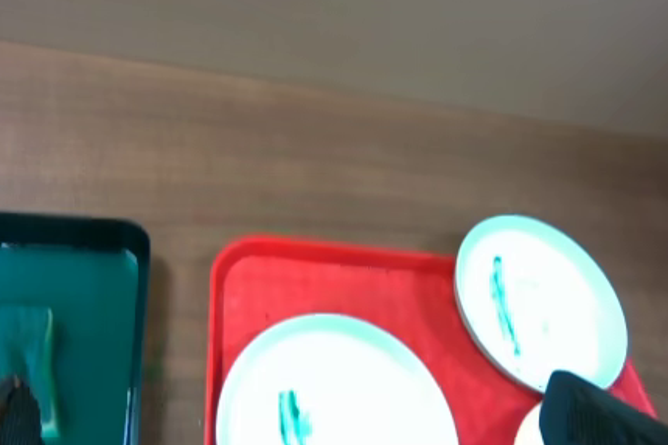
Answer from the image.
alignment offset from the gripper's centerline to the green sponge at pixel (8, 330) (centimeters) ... 19.3 to the left, 14.6 down
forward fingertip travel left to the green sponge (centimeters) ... 20.3
